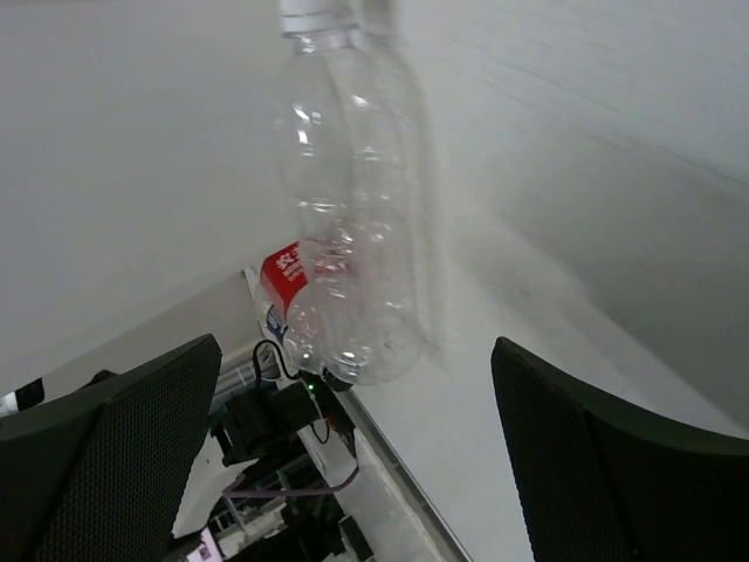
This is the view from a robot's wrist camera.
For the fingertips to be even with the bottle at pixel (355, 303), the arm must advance eight centimetres.
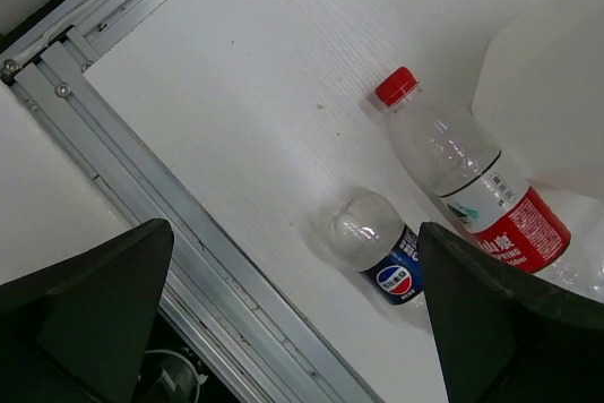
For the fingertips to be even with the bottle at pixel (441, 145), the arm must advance sixteen centimetres.
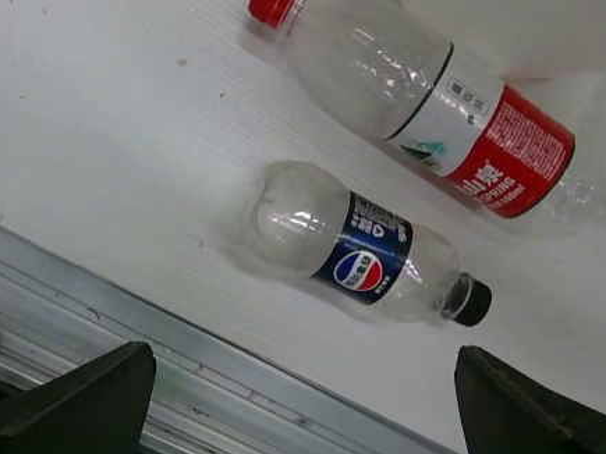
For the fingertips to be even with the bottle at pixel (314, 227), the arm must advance thirteen centimetres.
